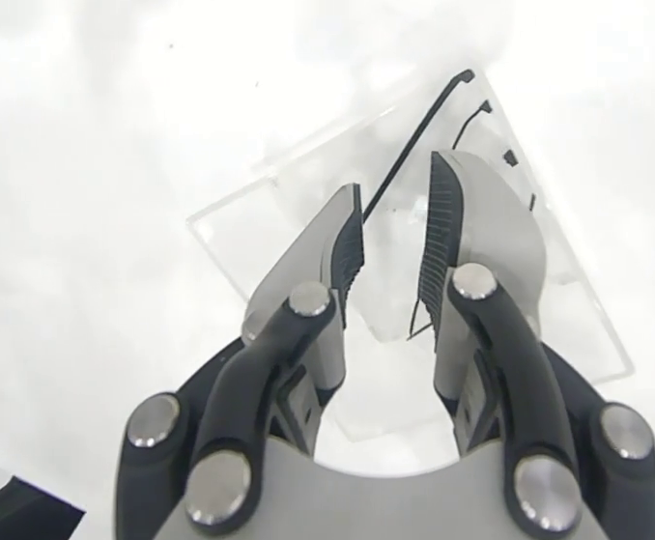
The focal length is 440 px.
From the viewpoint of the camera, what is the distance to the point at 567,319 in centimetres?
15.3

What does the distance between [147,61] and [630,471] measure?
0.17 m

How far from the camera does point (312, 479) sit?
7.1 cm

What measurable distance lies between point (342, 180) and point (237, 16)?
0.213 feet

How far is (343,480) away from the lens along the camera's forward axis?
0.07m

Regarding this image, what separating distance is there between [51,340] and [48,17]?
0.17 metres

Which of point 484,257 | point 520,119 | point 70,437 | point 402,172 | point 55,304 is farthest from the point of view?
point 70,437

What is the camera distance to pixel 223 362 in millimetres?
90

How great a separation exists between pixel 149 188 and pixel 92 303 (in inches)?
3.14

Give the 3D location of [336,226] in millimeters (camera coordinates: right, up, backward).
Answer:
(3, 11, -102)

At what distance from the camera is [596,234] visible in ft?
0.44

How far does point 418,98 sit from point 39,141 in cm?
15.9

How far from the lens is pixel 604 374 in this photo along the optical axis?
0.16m

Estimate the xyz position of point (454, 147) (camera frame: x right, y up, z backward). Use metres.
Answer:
(0.042, 0.041, -0.133)

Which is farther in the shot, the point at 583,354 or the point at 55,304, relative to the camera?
the point at 55,304

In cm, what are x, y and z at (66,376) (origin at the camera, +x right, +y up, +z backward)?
(-13.8, -5.2, -27.3)

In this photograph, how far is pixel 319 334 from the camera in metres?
0.08

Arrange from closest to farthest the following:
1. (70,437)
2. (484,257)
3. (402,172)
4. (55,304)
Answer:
(484,257) < (402,172) < (55,304) < (70,437)

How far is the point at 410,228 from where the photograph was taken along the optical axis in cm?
15.5

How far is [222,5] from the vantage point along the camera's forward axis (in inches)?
5.21

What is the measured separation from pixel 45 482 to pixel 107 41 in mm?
302

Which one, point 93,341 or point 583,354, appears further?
point 93,341
